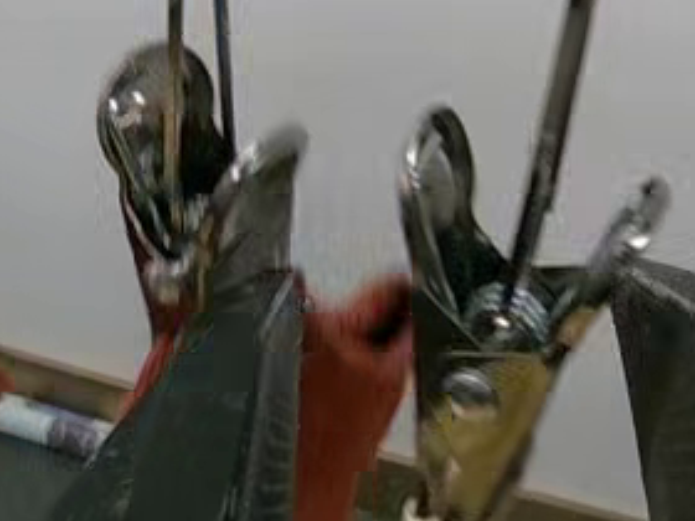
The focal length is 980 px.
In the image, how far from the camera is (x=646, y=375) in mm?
93

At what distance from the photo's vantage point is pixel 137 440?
7.3 centimetres

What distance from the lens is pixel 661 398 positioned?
0.089 m

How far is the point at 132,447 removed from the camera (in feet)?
0.236
